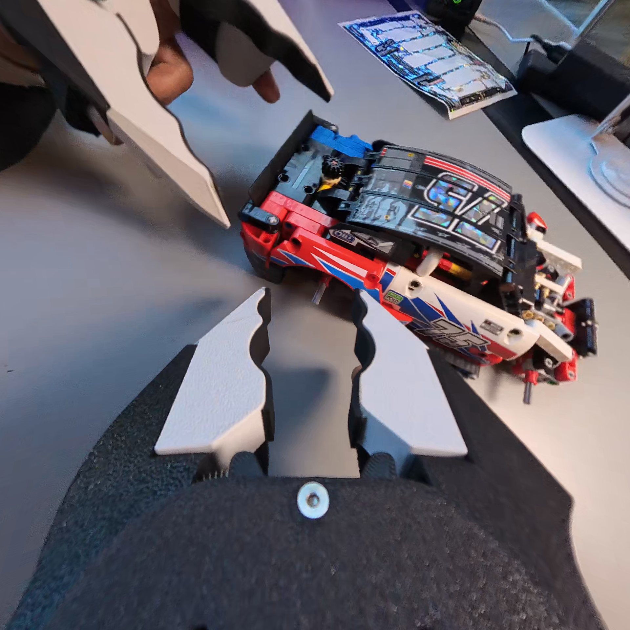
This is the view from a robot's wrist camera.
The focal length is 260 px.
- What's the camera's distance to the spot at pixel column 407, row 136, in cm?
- The camera is 27.8 cm from the spot at pixel column 407, row 136.
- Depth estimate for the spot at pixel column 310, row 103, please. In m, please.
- Roughly 0.268 m.
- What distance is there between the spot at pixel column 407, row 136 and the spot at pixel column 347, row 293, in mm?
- Around 204 mm, point to point.
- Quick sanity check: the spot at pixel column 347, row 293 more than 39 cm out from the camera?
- Nope
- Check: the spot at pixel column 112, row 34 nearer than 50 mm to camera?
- Nope
